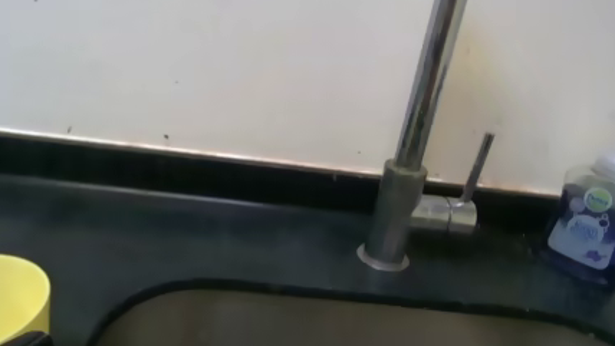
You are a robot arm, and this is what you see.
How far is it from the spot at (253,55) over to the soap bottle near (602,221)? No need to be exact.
about 33cm
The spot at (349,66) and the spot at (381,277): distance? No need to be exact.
about 19cm
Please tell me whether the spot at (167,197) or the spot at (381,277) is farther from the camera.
the spot at (167,197)
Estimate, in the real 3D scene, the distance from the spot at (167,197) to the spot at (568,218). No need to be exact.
about 36cm
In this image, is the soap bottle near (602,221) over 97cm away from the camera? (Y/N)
N
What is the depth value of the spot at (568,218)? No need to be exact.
about 42cm
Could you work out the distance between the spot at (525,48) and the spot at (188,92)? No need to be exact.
about 31cm
